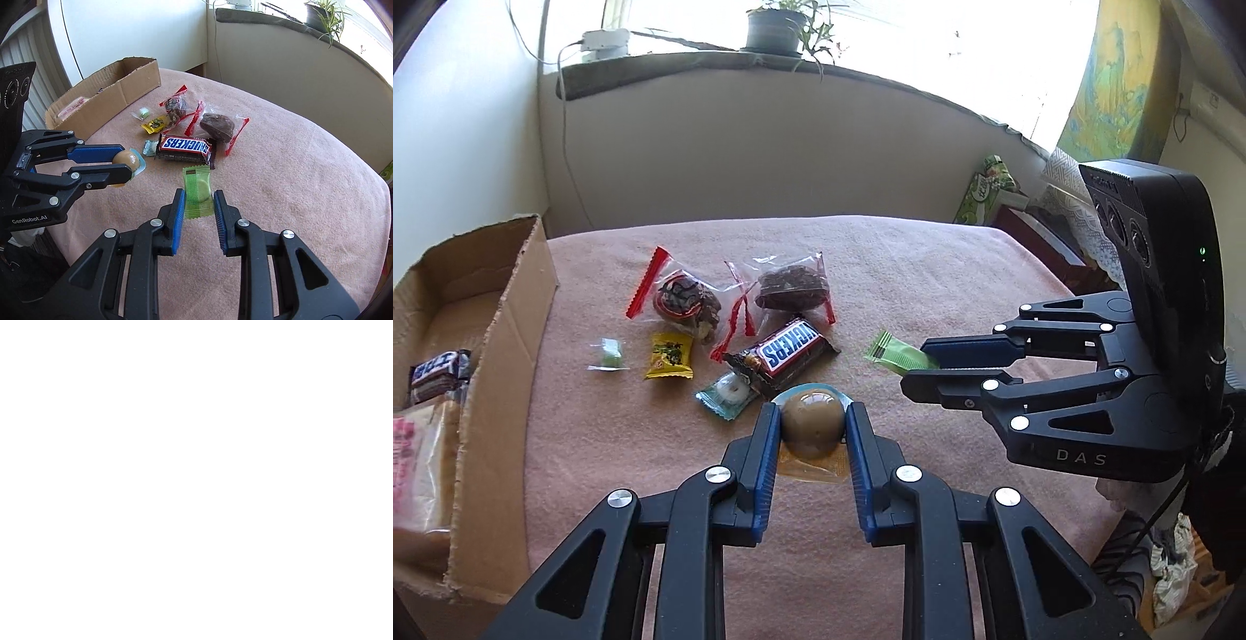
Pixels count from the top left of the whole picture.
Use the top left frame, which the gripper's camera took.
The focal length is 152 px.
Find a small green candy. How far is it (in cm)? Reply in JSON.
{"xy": [144, 113], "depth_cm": 23.4}
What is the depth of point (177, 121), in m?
0.20
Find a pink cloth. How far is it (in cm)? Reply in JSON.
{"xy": [295, 184], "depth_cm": 15.9}
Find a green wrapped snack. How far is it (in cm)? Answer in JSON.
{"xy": [198, 194], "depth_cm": 12.1}
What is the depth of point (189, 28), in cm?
49.4
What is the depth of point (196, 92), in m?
0.28
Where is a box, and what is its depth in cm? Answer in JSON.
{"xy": [108, 98], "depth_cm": 21.9}
